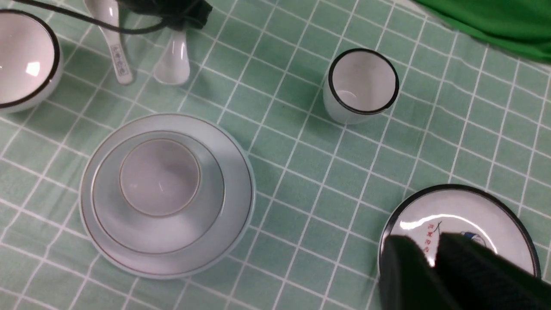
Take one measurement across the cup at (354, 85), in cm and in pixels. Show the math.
Real size ≈ 8.4 cm
Edges: (323, 102), (392, 66)
Apparent size = √((392 - 323)² + (102 - 66)²) = 78 px
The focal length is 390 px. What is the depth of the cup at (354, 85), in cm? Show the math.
Distance = focal length · real size / apparent size = 390 · 8.4 / 78 = 42.0 cm
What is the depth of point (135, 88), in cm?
45.9
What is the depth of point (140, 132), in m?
0.429
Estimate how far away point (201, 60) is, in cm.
48.0
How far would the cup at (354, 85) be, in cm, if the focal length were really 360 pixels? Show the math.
Distance = focal length · real size / apparent size = 360 · 8.4 / 78 = 38.8 cm
